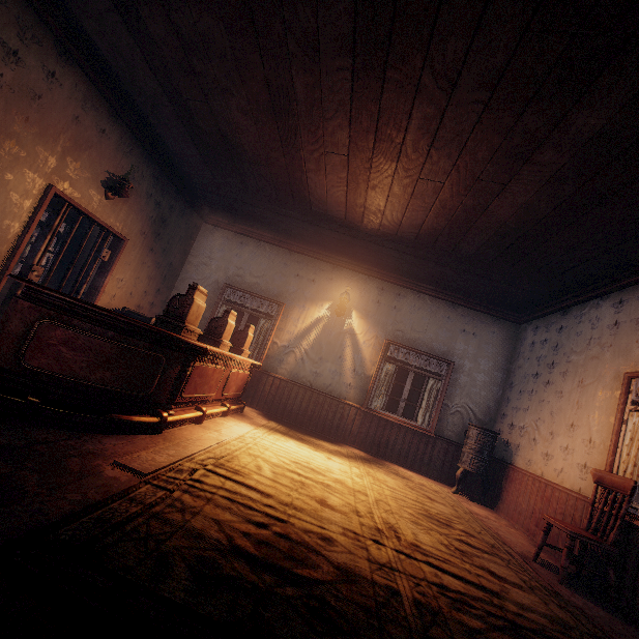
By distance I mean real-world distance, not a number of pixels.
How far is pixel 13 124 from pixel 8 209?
3.20ft

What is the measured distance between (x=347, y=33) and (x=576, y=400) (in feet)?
18.0

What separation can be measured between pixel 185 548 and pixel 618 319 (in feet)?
19.1

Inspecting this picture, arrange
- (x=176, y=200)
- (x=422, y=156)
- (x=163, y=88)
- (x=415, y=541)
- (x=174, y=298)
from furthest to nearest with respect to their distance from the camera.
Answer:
(x=176, y=200), (x=163, y=88), (x=422, y=156), (x=174, y=298), (x=415, y=541)

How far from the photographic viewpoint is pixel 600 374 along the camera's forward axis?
463 cm

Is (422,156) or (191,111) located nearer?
(422,156)

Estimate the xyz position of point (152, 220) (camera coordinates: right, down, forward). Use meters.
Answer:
(-3.30, -1.96, 6.55)

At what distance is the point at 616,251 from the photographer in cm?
437

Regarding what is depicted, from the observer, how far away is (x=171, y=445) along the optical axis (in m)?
3.03

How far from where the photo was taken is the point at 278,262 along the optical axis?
26.3 feet

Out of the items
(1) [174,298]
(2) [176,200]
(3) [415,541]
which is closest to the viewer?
(3) [415,541]

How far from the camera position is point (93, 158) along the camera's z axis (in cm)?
492

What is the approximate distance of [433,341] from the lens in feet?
24.4

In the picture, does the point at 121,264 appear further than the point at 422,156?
Yes

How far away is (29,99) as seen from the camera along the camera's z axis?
3903 mm

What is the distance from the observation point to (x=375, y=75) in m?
3.22

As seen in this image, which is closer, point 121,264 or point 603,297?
point 603,297

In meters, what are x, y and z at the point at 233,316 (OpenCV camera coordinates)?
(-1.30, -0.04, 5.00)

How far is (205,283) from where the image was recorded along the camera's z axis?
8.00m

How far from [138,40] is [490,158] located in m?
4.21

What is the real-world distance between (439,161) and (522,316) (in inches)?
190

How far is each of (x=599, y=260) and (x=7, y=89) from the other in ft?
25.0

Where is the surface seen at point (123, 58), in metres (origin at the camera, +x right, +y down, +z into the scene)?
(-2.46, -3.27, 4.18)
